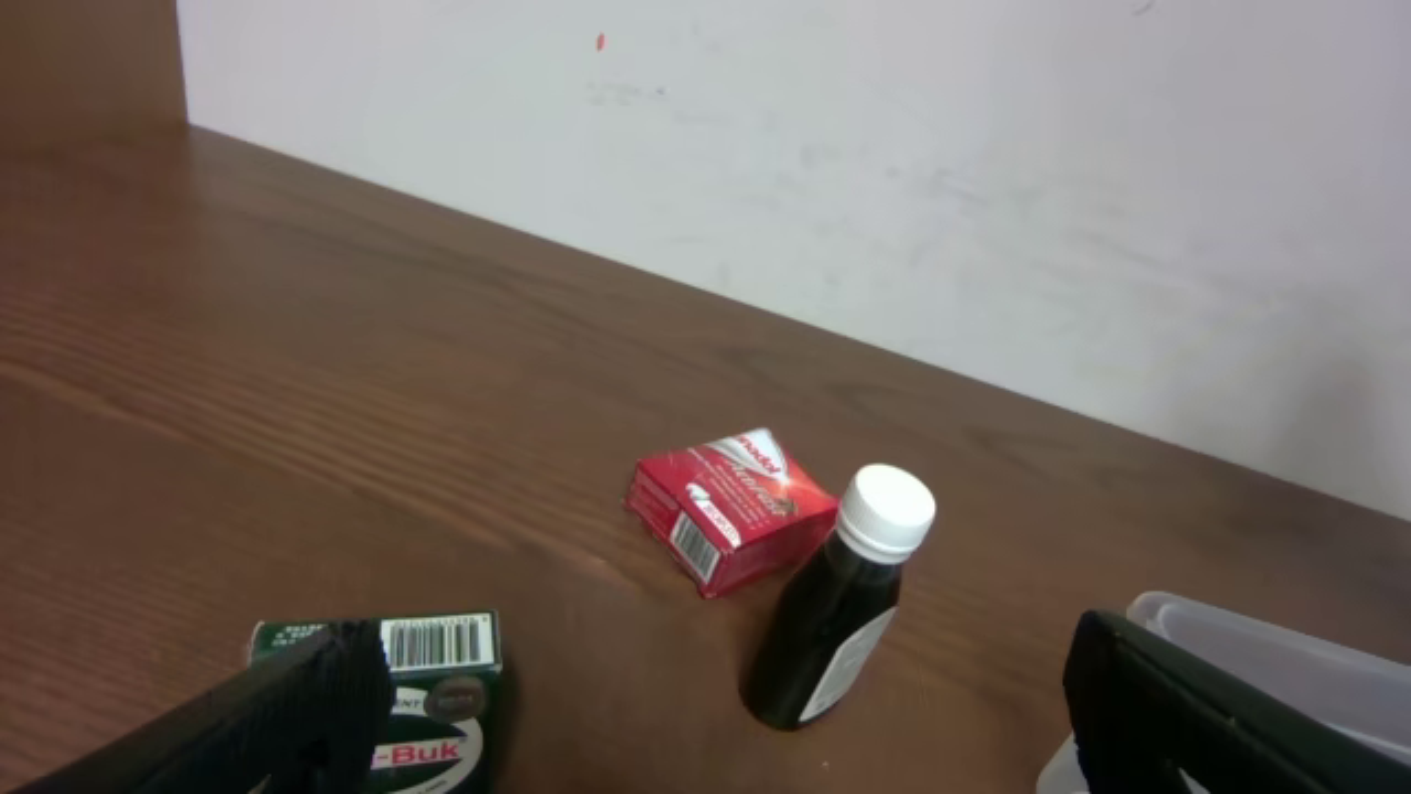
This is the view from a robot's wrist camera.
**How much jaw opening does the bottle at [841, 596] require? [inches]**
~1.5 inches

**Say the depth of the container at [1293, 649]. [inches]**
~10.0 inches

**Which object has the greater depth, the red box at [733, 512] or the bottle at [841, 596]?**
the red box

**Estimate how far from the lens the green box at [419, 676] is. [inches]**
~7.8 inches

